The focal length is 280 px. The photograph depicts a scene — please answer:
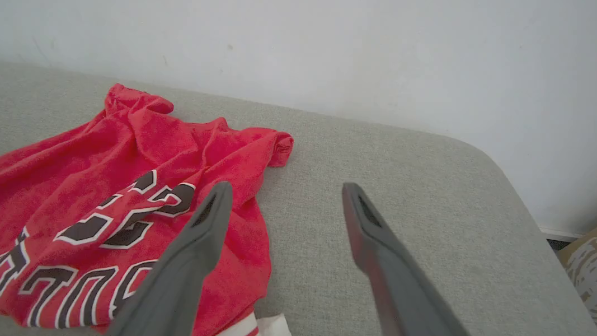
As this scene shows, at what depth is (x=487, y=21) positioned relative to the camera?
1.363 ft

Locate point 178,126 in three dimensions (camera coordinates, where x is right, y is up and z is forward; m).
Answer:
(-0.138, 0.048, 0.308)

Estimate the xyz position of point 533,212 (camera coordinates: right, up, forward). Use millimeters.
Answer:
(549, -104, 651)

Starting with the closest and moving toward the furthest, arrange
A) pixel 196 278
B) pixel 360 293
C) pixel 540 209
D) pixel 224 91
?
pixel 196 278 < pixel 360 293 < pixel 224 91 < pixel 540 209

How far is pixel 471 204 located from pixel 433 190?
0.050 metres

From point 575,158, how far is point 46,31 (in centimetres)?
106.8

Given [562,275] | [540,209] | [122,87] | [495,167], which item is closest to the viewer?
[562,275]

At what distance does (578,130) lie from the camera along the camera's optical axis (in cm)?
52.0

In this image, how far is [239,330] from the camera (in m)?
0.163

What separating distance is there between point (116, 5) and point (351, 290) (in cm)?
55.0

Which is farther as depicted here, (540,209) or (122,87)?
(540,209)

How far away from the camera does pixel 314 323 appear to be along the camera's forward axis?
0.212 meters

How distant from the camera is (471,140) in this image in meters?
0.572

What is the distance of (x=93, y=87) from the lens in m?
0.394

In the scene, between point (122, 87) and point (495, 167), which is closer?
point (122, 87)

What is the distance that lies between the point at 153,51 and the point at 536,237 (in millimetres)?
646

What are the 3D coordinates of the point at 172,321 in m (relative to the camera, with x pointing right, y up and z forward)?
(-0.029, -0.035, 0.062)

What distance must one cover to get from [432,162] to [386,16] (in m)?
0.237

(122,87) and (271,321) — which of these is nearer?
(271,321)

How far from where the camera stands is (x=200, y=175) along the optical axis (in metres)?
0.256

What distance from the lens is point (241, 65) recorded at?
0.497 metres

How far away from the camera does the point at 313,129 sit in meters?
0.401

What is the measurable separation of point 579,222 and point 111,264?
0.910 metres
